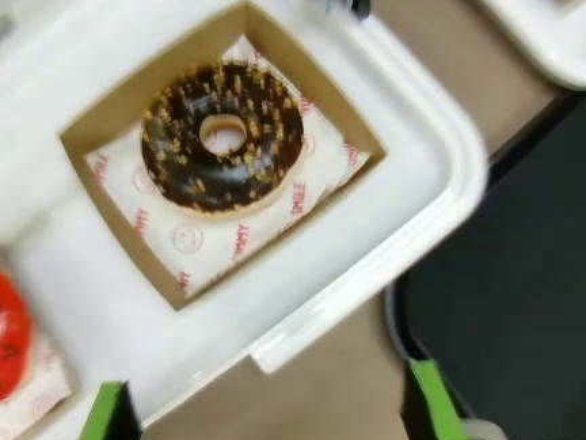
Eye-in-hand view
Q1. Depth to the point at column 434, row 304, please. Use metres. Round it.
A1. 0.28 m

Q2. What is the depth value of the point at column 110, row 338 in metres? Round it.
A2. 0.27 m

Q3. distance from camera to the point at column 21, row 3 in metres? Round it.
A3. 0.30 m

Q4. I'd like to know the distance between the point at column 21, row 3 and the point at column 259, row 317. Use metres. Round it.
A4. 0.28 m

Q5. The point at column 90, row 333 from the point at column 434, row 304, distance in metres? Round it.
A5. 0.21 m

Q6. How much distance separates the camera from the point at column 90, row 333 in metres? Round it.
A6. 0.27 m

